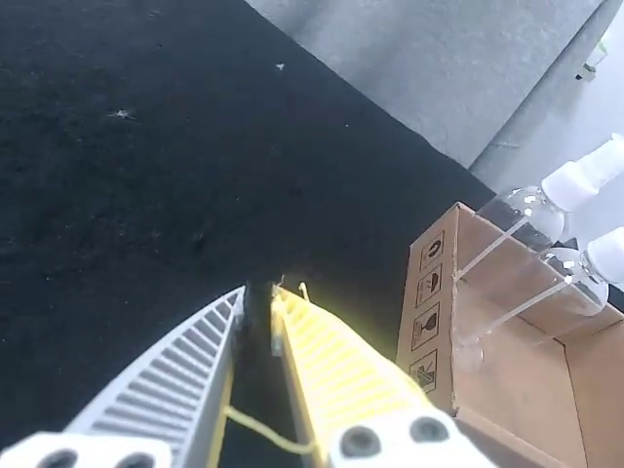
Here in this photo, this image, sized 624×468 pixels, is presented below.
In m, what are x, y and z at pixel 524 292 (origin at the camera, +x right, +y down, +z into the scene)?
(0.133, 0.037, 0.264)

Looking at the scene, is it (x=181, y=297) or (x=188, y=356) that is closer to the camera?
(x=188, y=356)

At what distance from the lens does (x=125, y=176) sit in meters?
0.247

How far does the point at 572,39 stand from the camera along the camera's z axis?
21.91 inches

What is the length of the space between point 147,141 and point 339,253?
0.140 m

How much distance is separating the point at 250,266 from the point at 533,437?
21.4cm

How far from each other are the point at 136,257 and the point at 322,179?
6.12 inches

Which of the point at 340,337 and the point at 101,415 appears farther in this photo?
the point at 340,337

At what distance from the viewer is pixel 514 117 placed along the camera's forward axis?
2.059ft

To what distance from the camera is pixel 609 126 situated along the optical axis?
1433mm

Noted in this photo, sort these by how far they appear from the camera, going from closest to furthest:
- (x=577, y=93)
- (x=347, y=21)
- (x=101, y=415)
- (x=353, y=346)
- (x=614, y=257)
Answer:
(x=101, y=415)
(x=353, y=346)
(x=614, y=257)
(x=347, y=21)
(x=577, y=93)

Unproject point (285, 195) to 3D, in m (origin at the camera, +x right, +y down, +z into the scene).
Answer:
(-0.011, -0.024, 0.301)

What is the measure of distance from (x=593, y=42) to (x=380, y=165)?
40.2cm

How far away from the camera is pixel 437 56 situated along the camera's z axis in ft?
1.903

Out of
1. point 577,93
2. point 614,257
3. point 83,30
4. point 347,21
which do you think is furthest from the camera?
point 577,93

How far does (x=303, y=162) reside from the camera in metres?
0.332

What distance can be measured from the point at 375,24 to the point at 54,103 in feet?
1.451

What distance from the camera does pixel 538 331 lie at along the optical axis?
353mm

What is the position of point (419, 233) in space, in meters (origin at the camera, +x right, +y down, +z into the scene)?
(0.094, 0.002, 0.350)

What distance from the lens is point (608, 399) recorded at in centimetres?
30.7

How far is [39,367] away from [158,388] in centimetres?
11.3

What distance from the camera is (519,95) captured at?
59.6 cm

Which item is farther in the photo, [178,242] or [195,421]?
[178,242]
